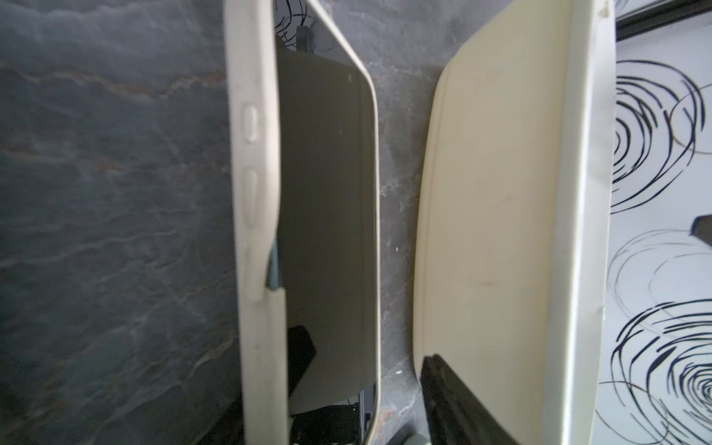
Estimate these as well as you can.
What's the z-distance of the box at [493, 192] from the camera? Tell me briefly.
Close to 10.8 cm.

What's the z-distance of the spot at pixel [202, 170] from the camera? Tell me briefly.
Close to 7.6 cm.

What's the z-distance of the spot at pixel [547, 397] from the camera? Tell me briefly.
Close to 8.4 cm.

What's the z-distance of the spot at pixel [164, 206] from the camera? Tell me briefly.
Close to 7.0 cm.

